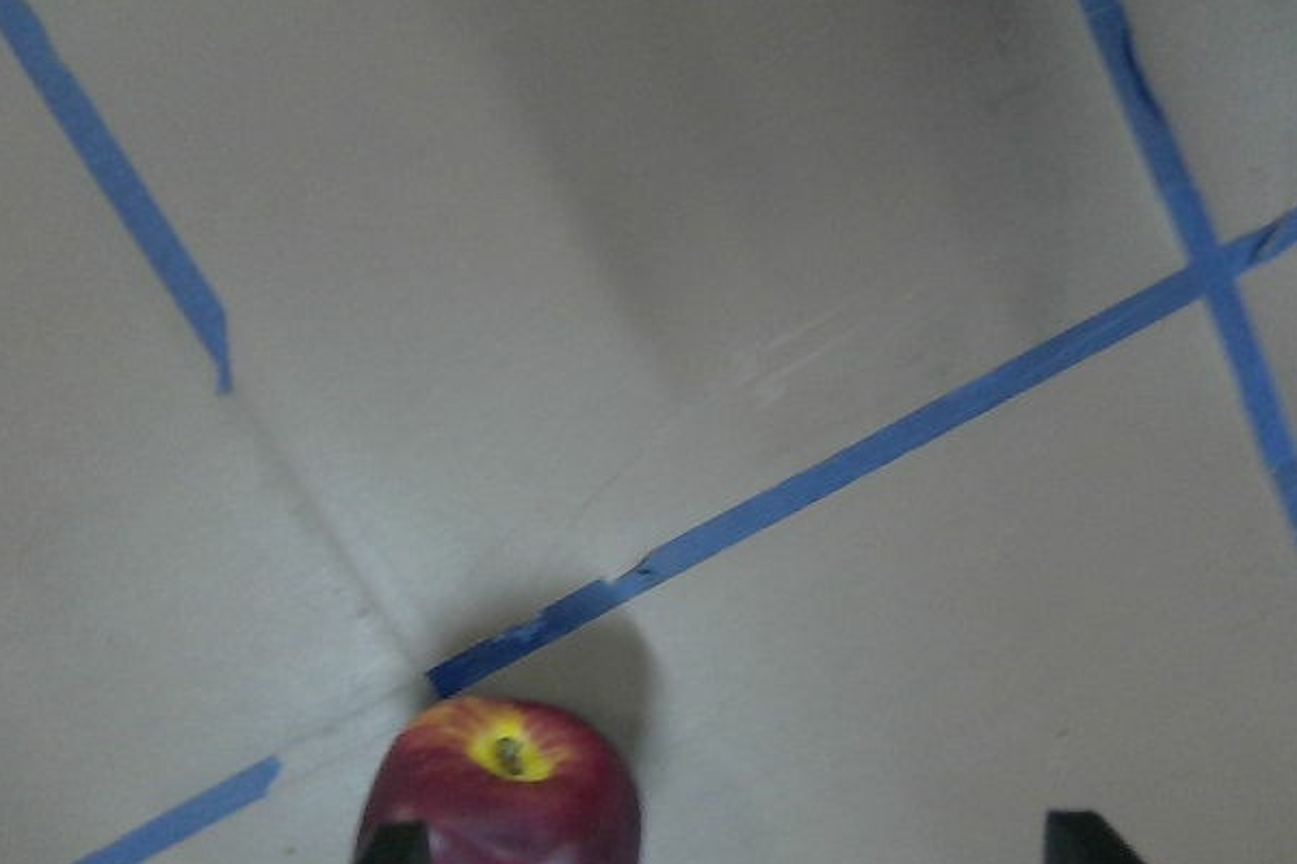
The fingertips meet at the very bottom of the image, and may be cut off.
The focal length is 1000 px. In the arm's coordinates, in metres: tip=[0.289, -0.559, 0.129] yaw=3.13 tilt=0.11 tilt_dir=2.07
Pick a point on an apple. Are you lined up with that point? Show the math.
Apple: at (525, 795)
Going straight down, the gripper lands at: (676, 599)
Gap right in the picture ≈ -0.041 m
Gap up in the picture ≈ -0.034 m
Picture right, in the arm's axes = (cos(yaw), sin(yaw)) = (cos(3.13), sin(3.13)) = (-1.000, 0.012)
Picture up, in the arm's axes = (-sin(yaw), cos(yaw)) = (-0.012, -1.000)
Move = gap right × picture right + gap up × picture up = -0.041 × (-1.000, 0.012) + (-0.034) × (-0.012, -1.000) = (0.041, 0.034) m
New position = tip + move = (0.289, -0.559) + (0.041, 0.034) = (0.330, -0.525) m
Length of the move = √(0.041² + 0.034²) = 0.053 m
Lined up (within 0.02 m)? 0.053 ≥ 0.02, so no
